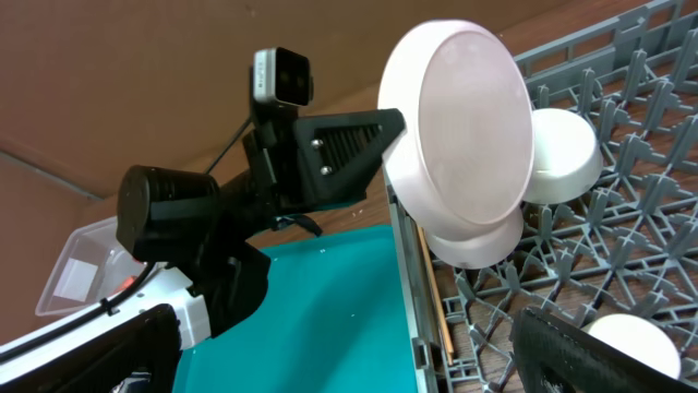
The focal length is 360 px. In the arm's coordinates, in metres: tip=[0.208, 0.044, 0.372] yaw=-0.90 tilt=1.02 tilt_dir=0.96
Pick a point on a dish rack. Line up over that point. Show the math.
Dish rack: at (602, 261)
Going straight down, the gripper lands at: (489, 382)
Gap right in the picture ≈ 0.140 m
Gap up in the picture ≈ 0.116 m
Picture right, in the arm's axes = (cos(yaw), sin(yaw)) = (cos(-0.90), sin(-0.90)) = (0.622, -0.783)
Picture up, in the arm's axes = (-sin(yaw), cos(yaw)) = (0.783, 0.622)
Move = gap right · picture right + gap up · picture up = 0.140 · (0.622, -0.783) + 0.116 · (0.783, 0.622) = (0.178, -0.037) m
New position = tip + move = (0.208, 0.044) + (0.178, -0.037) = (0.386, 0.007) m
Distance to move = √(0.178² + (-0.037)²) = 0.182 m
Lined up to begin with (within 0.02 m)? 0.182 ≥ 0.02, so no
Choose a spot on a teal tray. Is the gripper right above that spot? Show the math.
Teal tray: at (321, 342)
Going straight down, the gripper lands at: (489, 382)
Gap right in the picture ≈ -0.220 m
Gap up in the picture ≈ 0.054 m
Picture right, in the arm's axes = (cos(yaw), sin(yaw)) = (cos(-0.90), sin(-0.90)) = (0.622, -0.783)
Picture up, in the arm's axes = (-sin(yaw), cos(yaw)) = (0.783, 0.622)
Move = gap right · picture right + gap up · picture up = -0.220 · (0.622, -0.783) + 0.054 · (0.783, 0.622) = (-0.095, 0.206) m
New position = tip + move = (0.208, 0.044) + (-0.095, 0.206) = (0.113, 0.250) m
Distance to move = √((-0.095)² + 0.206²) = 0.227 m
Lined up (within 0.02 m)? 0.227 ≥ 0.02, so no
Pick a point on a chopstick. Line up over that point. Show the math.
Chopstick: at (428, 258)
Going straight down, the gripper lands at: (489, 382)
Gap right in the picture ≈ -0.050 m
Gap up in the picture ≈ 0.147 m
Picture right, in the arm's axes = (cos(yaw), sin(yaw)) = (cos(-0.90), sin(-0.90)) = (0.622, -0.783)
Picture up, in the arm's axes = (-sin(yaw), cos(yaw)) = (0.783, 0.622)
Move = gap right · picture right + gap up · picture up = -0.050 · (0.622, -0.783) + 0.147 · (0.783, 0.622) = (0.084, 0.131) m
New position = tip + move = (0.208, 0.044) + (0.084, 0.131) = (0.292, 0.175) m
Distance to move = √(0.084² + 0.131²) = 0.156 m
Lined up to begin with (within 0.02 m)? 0.156 ≥ 0.02, so no
